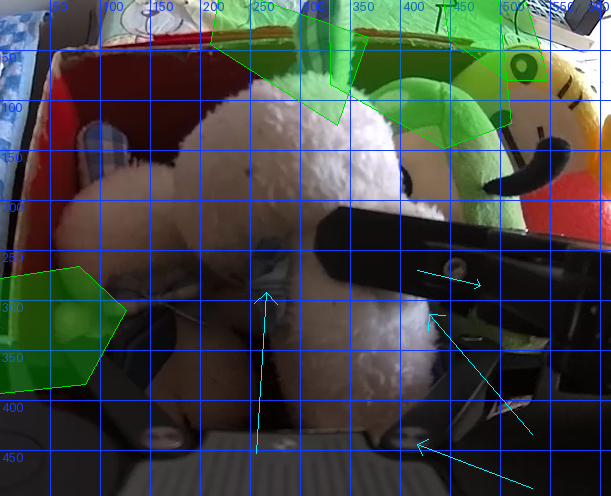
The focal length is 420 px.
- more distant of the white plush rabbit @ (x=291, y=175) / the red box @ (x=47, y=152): the red box
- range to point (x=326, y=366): 97 mm
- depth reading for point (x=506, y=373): 85 mm
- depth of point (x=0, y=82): 318 mm
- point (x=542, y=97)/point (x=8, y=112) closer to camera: point (x=542, y=97)
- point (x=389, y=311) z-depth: 98 mm
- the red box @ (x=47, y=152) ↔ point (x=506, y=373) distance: 175 mm
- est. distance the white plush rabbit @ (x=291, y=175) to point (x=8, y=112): 362 mm
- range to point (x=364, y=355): 96 mm
